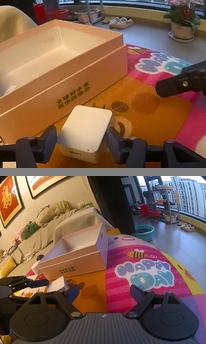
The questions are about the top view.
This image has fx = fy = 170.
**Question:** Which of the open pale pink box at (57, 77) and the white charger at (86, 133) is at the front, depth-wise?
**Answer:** white charger

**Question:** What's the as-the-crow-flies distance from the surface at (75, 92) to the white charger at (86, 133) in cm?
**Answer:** 8.3

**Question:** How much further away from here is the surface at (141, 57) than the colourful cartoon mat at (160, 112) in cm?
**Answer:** 10.8

